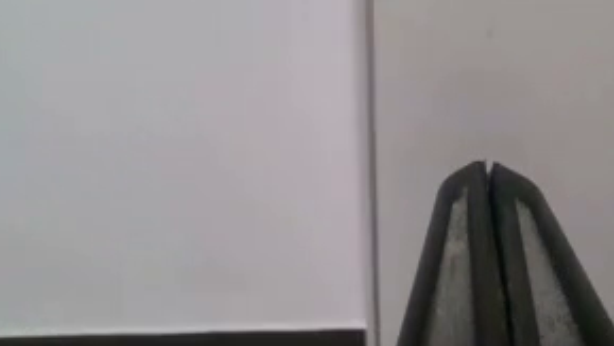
Operator: how far is it the cabinet at (x=519, y=60) to the spot at (x=283, y=73)
[cm]
Robot: 37.0 cm.
Operator: Camera-to-cabinet at (x=519, y=60) range, in cm?
Robot: 46.7 cm.
Operator: Report the depth value at the spot at (x=90, y=325). [cm]
Robot: 107.0 cm.
Operator: Out of the spot at (x=156, y=32) and the spot at (x=379, y=272), which one is the farther away?
Robot: The spot at (x=156, y=32).
Operator: Work out how far the spot at (x=447, y=83) is from the camera's viewpoint. [cm]
Robot: 48.1 cm.
